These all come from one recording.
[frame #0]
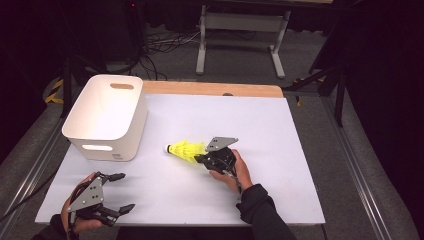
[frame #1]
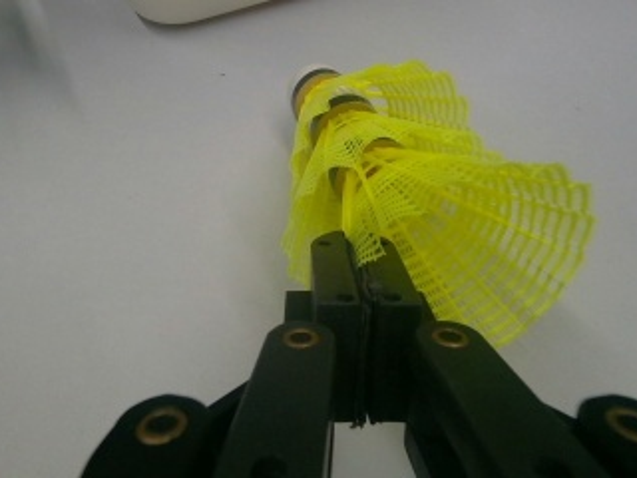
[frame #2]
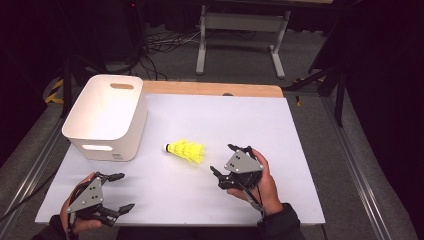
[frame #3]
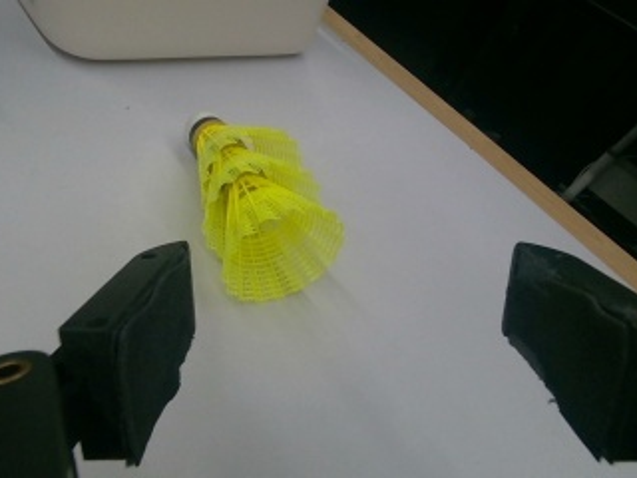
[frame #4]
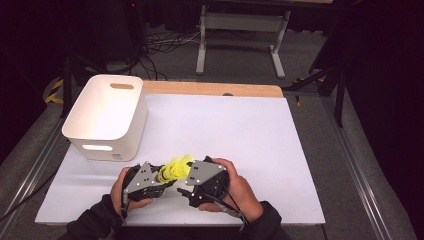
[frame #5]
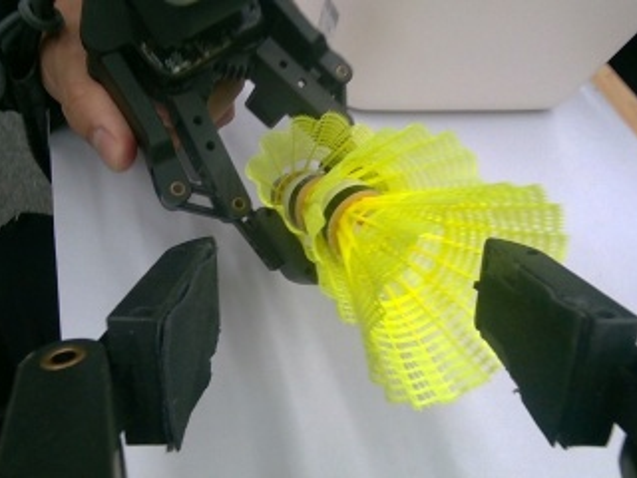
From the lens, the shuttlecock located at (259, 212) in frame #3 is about 200 mm away.
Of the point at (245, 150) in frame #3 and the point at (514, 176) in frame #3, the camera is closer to the point at (245, 150) in frame #3.
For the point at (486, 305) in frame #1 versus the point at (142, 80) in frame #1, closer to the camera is the point at (486, 305) in frame #1.
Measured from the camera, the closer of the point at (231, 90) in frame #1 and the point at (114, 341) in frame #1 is the point at (114, 341) in frame #1.
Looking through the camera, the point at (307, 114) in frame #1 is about 157 mm away.
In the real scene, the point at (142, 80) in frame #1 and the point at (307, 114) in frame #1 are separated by 115 mm, point to point.
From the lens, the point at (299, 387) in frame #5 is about 211 mm away.
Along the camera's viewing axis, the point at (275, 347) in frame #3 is 215 mm out.
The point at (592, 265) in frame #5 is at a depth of 313 mm.
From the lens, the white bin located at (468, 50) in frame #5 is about 297 mm away.
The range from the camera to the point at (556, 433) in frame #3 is 244 mm.
